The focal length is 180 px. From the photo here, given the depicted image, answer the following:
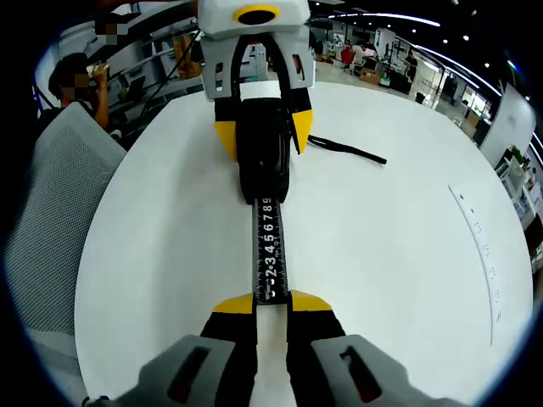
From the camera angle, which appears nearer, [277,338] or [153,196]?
[277,338]

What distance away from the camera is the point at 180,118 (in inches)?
12.27

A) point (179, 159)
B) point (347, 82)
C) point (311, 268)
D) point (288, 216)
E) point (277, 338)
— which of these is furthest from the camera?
point (347, 82)

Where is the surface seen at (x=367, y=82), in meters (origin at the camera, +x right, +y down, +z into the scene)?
(2.198, -2.977, 2.998)

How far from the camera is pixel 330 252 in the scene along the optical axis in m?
0.145

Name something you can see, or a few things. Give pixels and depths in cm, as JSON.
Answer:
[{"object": "thin black strap", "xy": [348, 150], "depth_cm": 21.9}]

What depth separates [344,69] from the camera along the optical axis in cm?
334.4

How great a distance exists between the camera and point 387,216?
0.536 feet

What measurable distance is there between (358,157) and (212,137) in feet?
0.706

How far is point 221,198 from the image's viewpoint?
18.0 cm

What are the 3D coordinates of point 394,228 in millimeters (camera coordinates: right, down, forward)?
(124, 19, 155)

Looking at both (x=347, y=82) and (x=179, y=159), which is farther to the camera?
(x=347, y=82)

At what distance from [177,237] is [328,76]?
13.472 feet

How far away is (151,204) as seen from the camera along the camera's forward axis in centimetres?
17.8

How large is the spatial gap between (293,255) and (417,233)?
142 millimetres

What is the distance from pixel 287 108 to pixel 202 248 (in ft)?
0.479

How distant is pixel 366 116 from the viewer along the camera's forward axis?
0.297 meters

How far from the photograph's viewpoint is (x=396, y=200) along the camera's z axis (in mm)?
175
